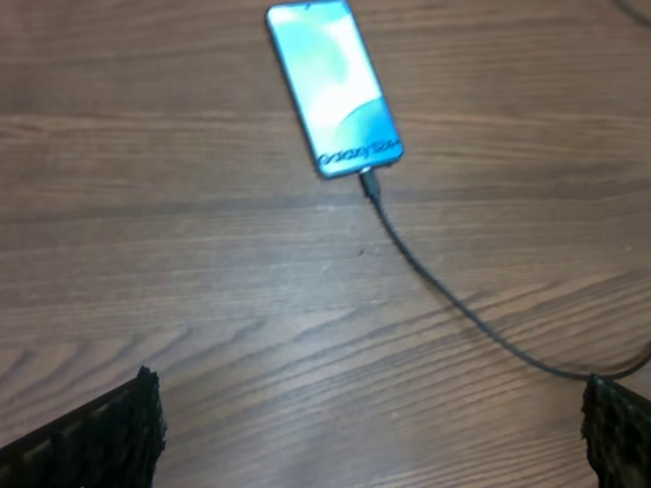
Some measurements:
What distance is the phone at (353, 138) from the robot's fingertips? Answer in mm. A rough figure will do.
293 millimeters.

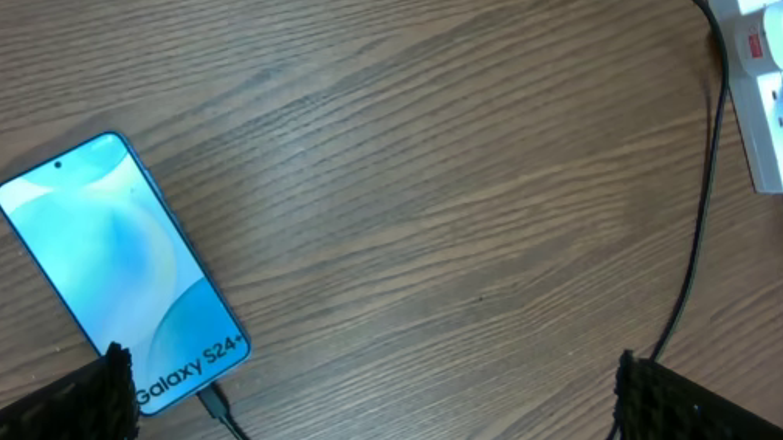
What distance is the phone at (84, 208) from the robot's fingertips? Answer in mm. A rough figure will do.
251 millimeters.

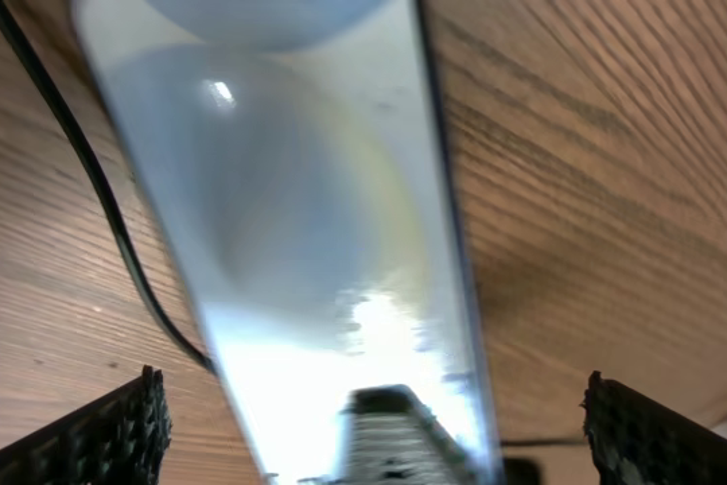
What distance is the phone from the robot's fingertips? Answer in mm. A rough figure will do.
104 millimeters.

